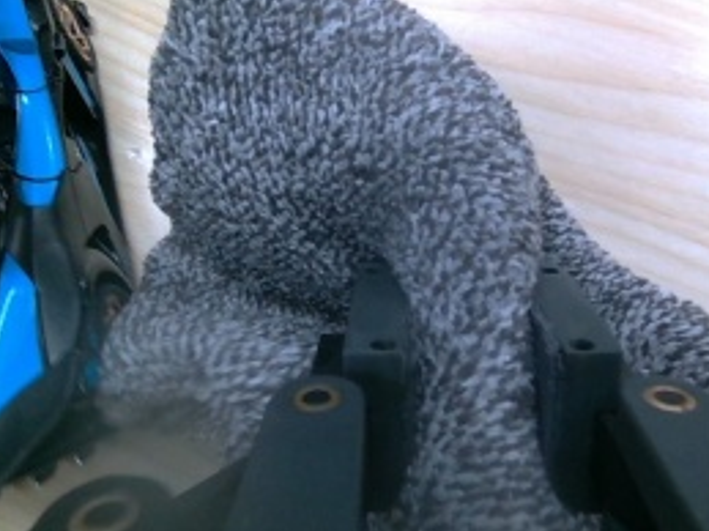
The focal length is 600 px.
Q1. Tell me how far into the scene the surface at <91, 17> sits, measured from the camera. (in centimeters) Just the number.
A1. 18.0

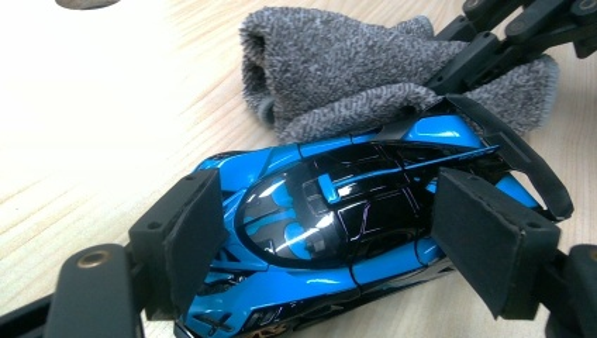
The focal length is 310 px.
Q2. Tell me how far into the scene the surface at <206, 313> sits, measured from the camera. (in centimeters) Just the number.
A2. 8.4

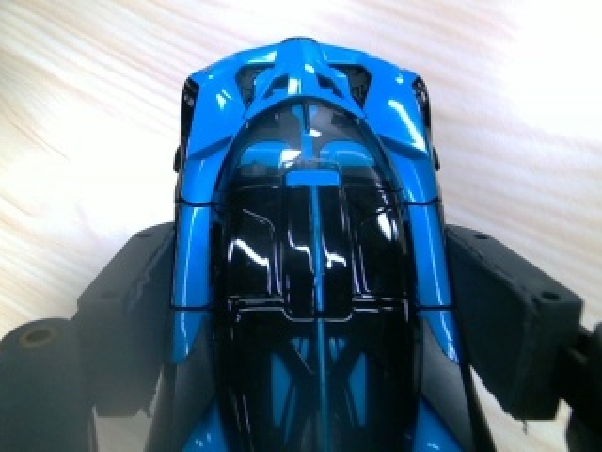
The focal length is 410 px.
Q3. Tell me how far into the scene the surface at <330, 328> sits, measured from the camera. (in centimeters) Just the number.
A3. 7.4

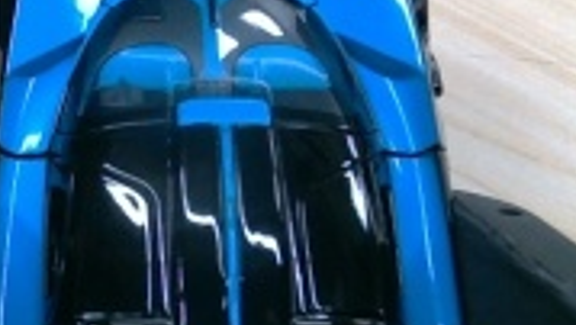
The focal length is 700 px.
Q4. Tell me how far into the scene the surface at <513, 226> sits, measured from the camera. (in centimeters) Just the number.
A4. 8.7

